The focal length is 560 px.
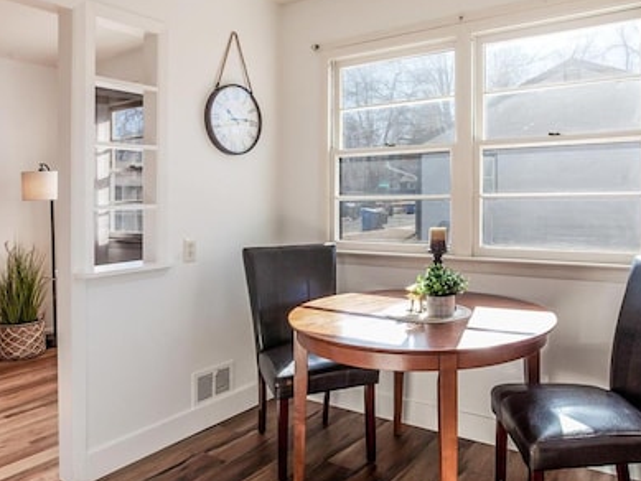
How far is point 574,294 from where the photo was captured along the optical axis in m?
2.42

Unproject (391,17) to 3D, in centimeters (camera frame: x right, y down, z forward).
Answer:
(38, -118, 301)

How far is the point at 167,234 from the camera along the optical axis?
9.42 feet

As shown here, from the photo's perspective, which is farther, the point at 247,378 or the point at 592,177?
the point at 247,378

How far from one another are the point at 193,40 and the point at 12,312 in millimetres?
2927

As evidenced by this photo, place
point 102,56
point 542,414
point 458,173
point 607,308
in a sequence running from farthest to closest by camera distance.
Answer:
point 102,56 → point 458,173 → point 607,308 → point 542,414

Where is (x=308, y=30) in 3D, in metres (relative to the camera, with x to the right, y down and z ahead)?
(-0.05, -1.21, 3.36)

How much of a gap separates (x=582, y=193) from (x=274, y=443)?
1.91 meters

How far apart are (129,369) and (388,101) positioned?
190 cm

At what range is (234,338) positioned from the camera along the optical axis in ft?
10.7

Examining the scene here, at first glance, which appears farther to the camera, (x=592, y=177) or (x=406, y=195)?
(x=406, y=195)

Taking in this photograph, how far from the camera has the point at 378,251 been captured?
10.2 ft

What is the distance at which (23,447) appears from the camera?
2.93 m

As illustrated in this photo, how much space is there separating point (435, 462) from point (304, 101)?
84.1 inches

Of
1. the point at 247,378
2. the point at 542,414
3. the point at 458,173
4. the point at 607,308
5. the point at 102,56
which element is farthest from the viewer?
the point at 102,56

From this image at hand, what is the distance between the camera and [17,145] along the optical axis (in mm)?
5064

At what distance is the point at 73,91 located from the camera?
2.50 metres

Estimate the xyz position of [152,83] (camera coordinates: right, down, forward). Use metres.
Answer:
(-0.78, -0.74, 2.84)

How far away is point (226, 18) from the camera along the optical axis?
10.4 ft

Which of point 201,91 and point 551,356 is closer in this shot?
point 551,356

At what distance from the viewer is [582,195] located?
2.43m

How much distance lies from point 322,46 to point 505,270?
1656 mm

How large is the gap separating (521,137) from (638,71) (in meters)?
0.56
